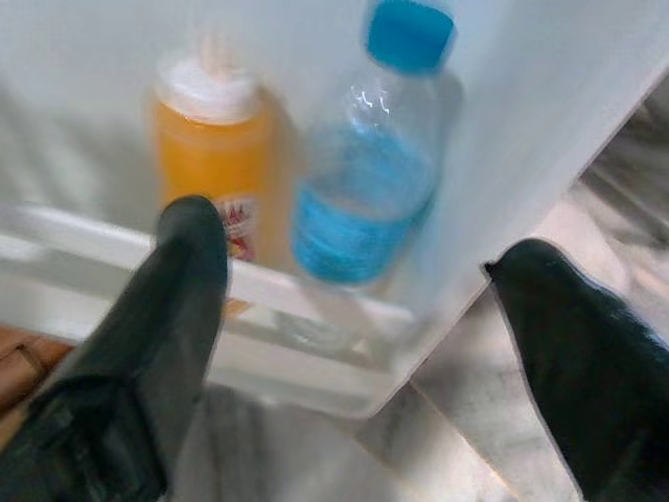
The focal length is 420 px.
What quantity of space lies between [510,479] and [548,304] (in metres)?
0.603

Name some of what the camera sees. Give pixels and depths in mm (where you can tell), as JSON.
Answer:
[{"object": "orange bottle", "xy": [213, 167], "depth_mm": 181}, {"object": "water bottle", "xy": [366, 199]}]

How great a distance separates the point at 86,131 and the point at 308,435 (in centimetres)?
44.5

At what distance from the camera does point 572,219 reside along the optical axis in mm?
920

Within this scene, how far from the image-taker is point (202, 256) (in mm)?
81

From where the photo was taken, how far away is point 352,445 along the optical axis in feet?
1.777

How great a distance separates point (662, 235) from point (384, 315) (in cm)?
105.7

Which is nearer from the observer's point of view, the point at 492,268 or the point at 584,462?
the point at 584,462

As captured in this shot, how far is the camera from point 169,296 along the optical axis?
0.220 ft

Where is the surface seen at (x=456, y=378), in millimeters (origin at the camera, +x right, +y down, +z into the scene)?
(185, 197, 636)

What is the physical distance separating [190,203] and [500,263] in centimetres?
7.2

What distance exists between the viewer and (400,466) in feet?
1.774

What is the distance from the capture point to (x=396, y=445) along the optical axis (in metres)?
0.556

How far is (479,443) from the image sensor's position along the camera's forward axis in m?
0.585

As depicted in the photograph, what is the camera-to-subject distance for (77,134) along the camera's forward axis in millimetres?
228

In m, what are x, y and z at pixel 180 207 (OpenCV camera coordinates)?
(-0.033, -0.009, 0.091)

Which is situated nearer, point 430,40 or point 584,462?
point 584,462

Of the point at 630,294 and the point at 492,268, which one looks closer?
the point at 492,268
